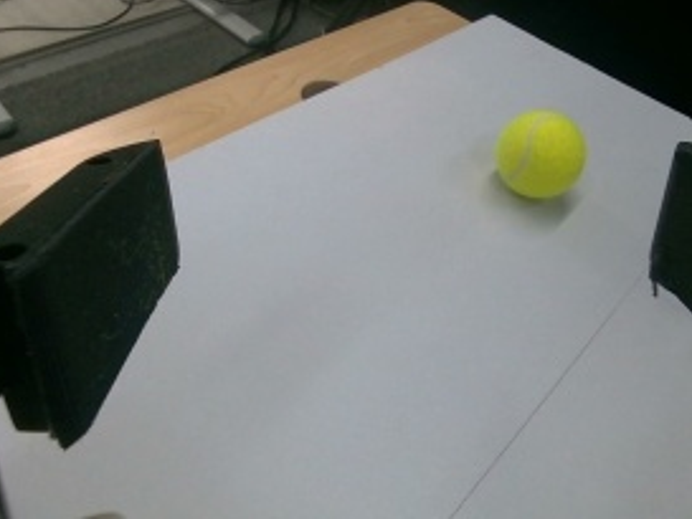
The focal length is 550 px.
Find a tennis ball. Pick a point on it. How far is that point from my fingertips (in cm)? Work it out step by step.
Where the fingertips would meet: pixel (403, 191), depth ≈ 10.8 cm
Tennis ball: pixel (543, 143), depth ≈ 39.0 cm
Ahead = object depth − fingertip depth = 39.0 − 10.8 = 28.2 cm
Right of the fingertips ≈ 11.2 cm
Down from the fingertips ≈ -4.7 cm
Straight-line distance = √(ahead² + right² + down²) = √(28.2² + 11.2² + (-4.7)²) = 30.7 cm
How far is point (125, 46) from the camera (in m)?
1.72
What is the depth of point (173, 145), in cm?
45.3
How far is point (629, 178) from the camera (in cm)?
47.1
